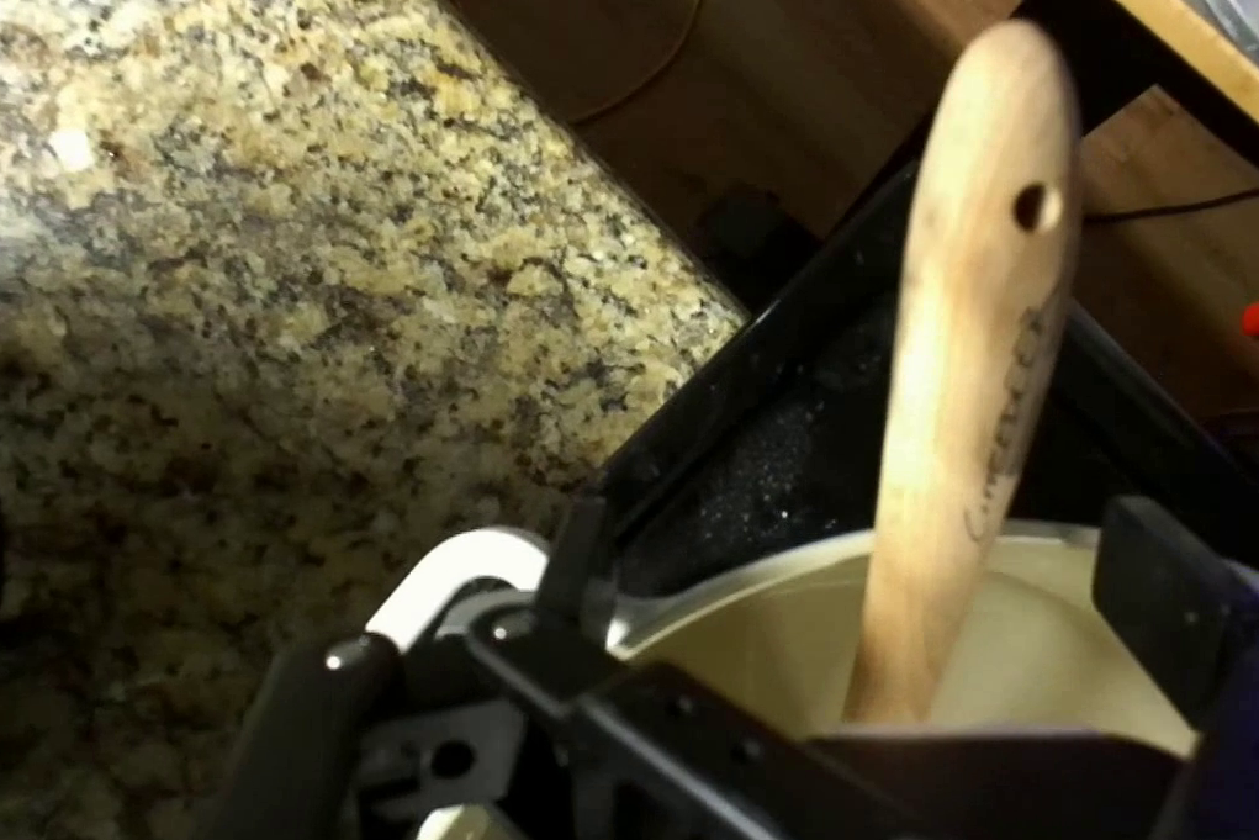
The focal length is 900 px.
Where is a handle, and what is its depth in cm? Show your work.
Pixel: (996, 205)
Edge pixels: (893, 365), (1046, 385)
Size in the image = sqrt((1046 - 893)^2 + (385 - 365)^2) = 154 px
Real size: about 2.1 cm
Distance from the camera = focal length * real size / size in the image = 900 * 2.1 / 154 = 12.3 cm
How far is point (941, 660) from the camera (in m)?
0.152
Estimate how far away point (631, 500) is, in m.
0.270
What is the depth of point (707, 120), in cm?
119.8
